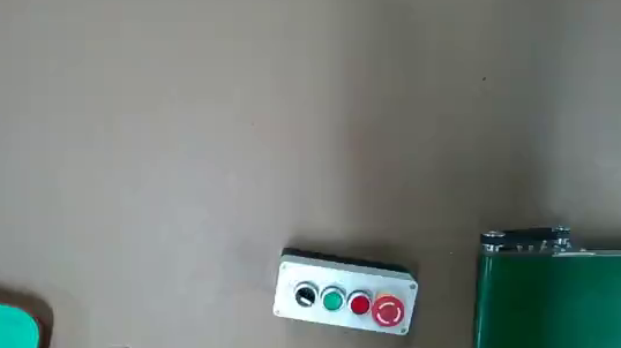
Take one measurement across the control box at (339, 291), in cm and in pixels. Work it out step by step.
Physical span: about 16.7 cm
Edge pixels: (277, 281), (413, 303)
Apparent span = sqrt((413 - 277)^2 + (303 - 281)^2) = 138 px
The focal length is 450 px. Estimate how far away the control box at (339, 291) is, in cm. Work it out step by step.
Depth = focal length * physical span / apparent span = 450 * 16.7 / 138 = 54.5 cm
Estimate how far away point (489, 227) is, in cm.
59.9
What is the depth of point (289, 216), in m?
0.598
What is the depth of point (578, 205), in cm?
59.3
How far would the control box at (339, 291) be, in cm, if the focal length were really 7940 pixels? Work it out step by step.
Depth = focal length * physical span / apparent span = 7940 * 16.7 / 138 = 960.9 cm
